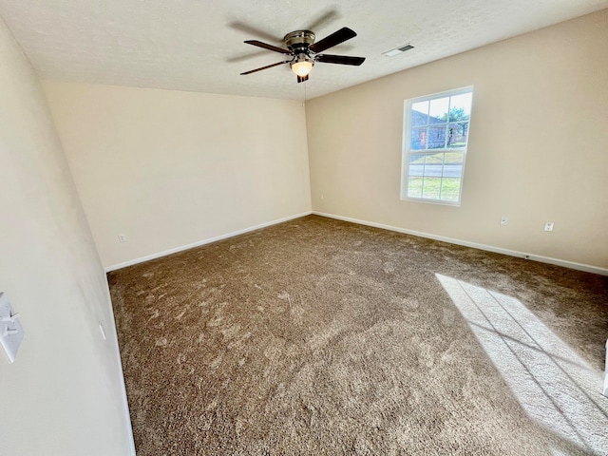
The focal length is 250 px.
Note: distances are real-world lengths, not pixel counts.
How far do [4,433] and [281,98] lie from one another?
17.0ft

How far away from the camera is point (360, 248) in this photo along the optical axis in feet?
12.1

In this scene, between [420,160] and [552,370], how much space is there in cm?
290

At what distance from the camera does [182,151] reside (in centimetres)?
389

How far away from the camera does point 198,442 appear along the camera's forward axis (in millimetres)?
1347

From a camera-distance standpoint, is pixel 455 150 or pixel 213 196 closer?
pixel 455 150

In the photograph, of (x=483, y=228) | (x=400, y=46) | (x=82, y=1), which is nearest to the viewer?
(x=82, y=1)

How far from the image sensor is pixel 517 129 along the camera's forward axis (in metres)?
2.81

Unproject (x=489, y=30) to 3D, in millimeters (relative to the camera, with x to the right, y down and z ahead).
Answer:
(1820, -1931, 2443)

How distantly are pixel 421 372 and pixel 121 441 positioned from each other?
1.70 metres

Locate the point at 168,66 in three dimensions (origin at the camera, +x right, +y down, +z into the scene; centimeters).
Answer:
(-148, -177, 273)

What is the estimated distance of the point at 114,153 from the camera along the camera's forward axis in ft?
11.0

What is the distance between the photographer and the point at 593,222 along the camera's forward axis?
254 centimetres

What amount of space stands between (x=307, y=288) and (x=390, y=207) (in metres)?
2.35

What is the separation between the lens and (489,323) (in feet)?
6.76

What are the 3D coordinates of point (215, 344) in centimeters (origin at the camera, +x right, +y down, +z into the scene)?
(-72, 95, 203)

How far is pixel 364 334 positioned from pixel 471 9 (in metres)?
2.78

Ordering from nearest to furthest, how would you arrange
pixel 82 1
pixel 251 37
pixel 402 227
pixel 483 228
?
pixel 82 1 < pixel 251 37 < pixel 483 228 < pixel 402 227

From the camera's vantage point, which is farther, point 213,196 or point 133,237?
point 213,196

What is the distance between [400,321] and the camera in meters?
2.14

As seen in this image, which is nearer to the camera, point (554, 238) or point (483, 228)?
point (554, 238)

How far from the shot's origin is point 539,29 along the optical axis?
250cm

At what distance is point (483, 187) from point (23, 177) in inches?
161
